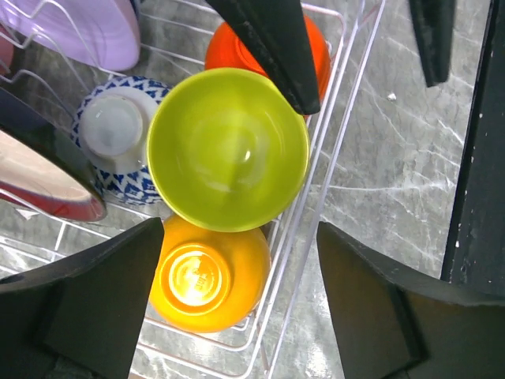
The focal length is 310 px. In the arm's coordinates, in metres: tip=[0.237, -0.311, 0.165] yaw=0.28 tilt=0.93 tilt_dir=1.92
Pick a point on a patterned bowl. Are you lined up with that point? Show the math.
Patterned bowl: pixel (113, 116)
Where the gripper would land if it went straight down: (252, 221)
Gap right in the picture ≈ -0.107 m
Gap up in the picture ≈ 0.077 m
Picture right, in the arm's axes = (cos(yaw), sin(yaw)) = (cos(0.28), sin(0.28)) = (0.961, 0.276)
Picture up, in the arm's axes = (-sin(yaw), cos(yaw)) = (-0.276, 0.961)
Move = gap right × picture right + gap up × picture up = -0.107 × (0.961, 0.276) + 0.077 × (-0.276, 0.961) = (-0.124, 0.044) m
New position = tip + move = (0.237, -0.311) + (-0.124, 0.044) = (0.113, -0.267) m
Distance to move = √((-0.124)² + 0.044²) = 0.132 m
Lined up (within 0.02 m)? 0.132 ≥ 0.02, so no
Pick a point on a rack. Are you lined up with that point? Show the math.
Rack: pixel (186, 353)
Where the gripper would land if it went straight down: (252, 221)
Gap right in the picture ≈ -0.071 m
Gap up in the picture ≈ -0.136 m
Picture right, in the arm's axes = (cos(yaw), sin(yaw)) = (cos(0.28), sin(0.28)) = (0.961, 0.276)
Picture up, in the arm's axes = (-sin(yaw), cos(yaw)) = (-0.276, 0.961)
Move = gap right × picture right + gap up × picture up = -0.071 × (0.961, 0.276) + (-0.136) × (-0.276, 0.961) = (-0.031, -0.150) m
New position = tip + move = (0.237, -0.311) + (-0.031, -0.150) = (0.206, -0.461) m
Distance to move = √((-0.031)² + (-0.150)²) = 0.153 m
Lined up (within 0.02 m)? 0.153 ≥ 0.02, so no
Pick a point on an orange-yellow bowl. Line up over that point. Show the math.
Orange-yellow bowl: pixel (211, 275)
Where the gripper would land if it went straight down: (252, 221)
Gap right in the picture ≈ -0.029 m
Gap up in the picture ≈ -0.040 m
Picture right, in the arm's axes = (cos(yaw), sin(yaw)) = (cos(0.28), sin(0.28)) = (0.961, 0.276)
Picture up, in the arm's axes = (-sin(yaw), cos(yaw)) = (-0.276, 0.961)
Move = gap right × picture right + gap up × picture up = -0.029 × (0.961, 0.276) + (-0.040) × (-0.276, 0.961) = (-0.017, -0.046) m
New position = tip + move = (0.237, -0.311) + (-0.017, -0.046) = (0.220, -0.357) m
Distance to move = √((-0.017)² + (-0.046)²) = 0.049 m
Lined up before the move (within 0.02 m)? 0.049 ≥ 0.02, so no
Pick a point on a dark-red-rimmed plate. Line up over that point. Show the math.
Dark-red-rimmed plate: pixel (44, 170)
Where the gripper would land if it went straight down: (252, 221)
Gap right in the picture ≈ -0.146 m
Gap up in the picture ≈ 0.034 m
Picture right, in the arm's axes = (cos(yaw), sin(yaw)) = (cos(0.28), sin(0.28)) = (0.961, 0.276)
Picture up, in the arm's axes = (-sin(yaw), cos(yaw)) = (-0.276, 0.961)
Move = gap right × picture right + gap up × picture up = -0.146 × (0.961, 0.276) + 0.034 × (-0.276, 0.961) = (-0.150, -0.008) m
New position = tip + move = (0.237, -0.311) + (-0.150, -0.008) = (0.087, -0.319) m
Distance to move = √((-0.150)² + (-0.008)²) = 0.150 m
Lined up before the move (within 0.02 m)? 0.150 ≥ 0.02, so no
